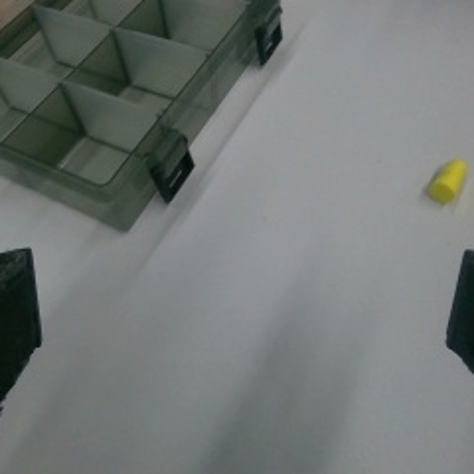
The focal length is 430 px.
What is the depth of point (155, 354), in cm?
19.4
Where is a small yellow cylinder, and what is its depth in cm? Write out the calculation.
Location: (447, 182)
Endpoints: (435, 200), (464, 162)
Apparent size = √((464 − 435)² + (200 − 162)²) = 48 px
True size ≈ 2.4 cm
Distance from the camera = focal length × true size ÷ apparent size = 430 × 2.4 ÷ 48 = 21.5 cm
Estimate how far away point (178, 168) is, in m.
0.23
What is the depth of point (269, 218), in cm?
22.3
